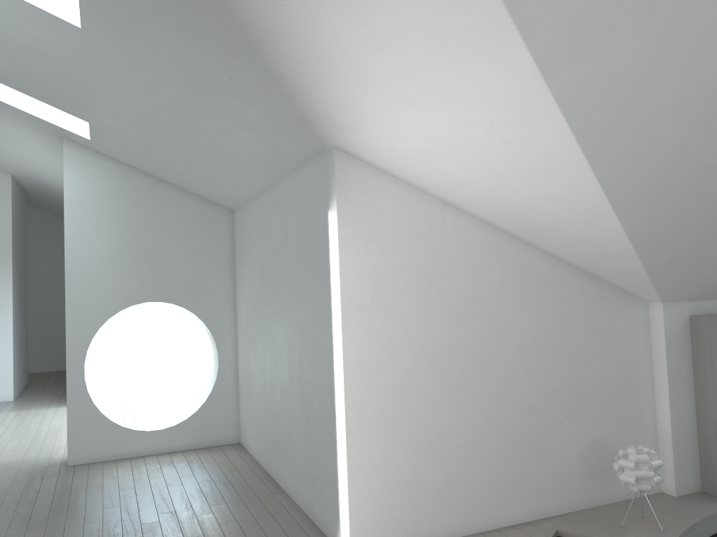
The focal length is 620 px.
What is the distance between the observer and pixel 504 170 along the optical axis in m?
3.46

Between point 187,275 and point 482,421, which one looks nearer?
point 482,421

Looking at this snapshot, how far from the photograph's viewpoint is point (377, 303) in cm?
403

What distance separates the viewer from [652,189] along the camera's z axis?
11.1ft

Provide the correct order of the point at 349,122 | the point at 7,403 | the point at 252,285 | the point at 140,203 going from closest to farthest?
the point at 349,122 → the point at 252,285 → the point at 140,203 → the point at 7,403

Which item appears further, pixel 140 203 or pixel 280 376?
pixel 140 203

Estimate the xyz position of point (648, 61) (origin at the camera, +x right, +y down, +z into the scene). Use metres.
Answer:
(1.19, -0.77, 2.55)

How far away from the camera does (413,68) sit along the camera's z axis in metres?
2.75

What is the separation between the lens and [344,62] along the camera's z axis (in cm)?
291

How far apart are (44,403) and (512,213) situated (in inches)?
354

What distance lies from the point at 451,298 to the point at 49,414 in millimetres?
7380

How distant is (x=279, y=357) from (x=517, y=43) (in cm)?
369

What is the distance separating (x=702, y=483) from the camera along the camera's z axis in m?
4.82

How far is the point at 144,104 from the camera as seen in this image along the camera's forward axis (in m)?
4.52

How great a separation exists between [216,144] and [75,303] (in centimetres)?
275

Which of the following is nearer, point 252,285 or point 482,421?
point 482,421

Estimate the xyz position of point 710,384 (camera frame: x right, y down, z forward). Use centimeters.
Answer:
(269, 103, 474)

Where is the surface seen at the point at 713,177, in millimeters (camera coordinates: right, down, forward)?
(1972, -400, 3443)

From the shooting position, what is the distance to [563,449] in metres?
4.51

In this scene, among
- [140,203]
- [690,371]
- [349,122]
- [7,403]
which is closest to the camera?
[349,122]

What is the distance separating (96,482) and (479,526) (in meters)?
3.54

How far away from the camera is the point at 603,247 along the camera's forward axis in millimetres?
4076

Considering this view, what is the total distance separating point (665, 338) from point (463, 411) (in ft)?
5.90
